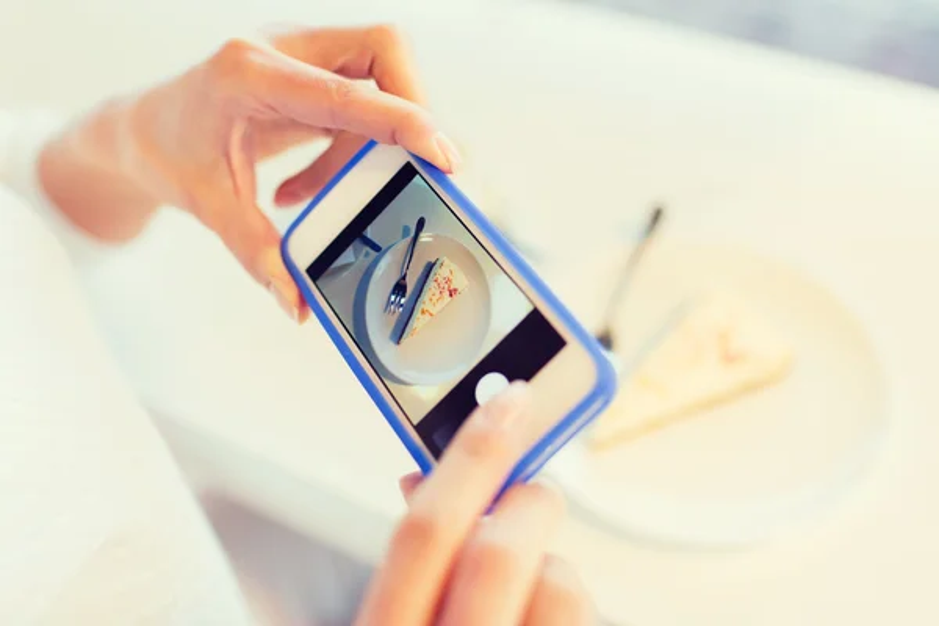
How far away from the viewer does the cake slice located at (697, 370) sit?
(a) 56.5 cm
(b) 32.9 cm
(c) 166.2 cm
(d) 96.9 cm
a
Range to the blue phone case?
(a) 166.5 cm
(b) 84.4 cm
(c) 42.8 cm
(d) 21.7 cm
c
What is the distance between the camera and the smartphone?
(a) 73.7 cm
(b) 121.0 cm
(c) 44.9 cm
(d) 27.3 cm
c
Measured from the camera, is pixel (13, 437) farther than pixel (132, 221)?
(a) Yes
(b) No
b
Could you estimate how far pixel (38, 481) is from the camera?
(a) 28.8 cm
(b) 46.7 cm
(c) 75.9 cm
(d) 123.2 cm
b
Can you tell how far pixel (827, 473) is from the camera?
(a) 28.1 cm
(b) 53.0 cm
b
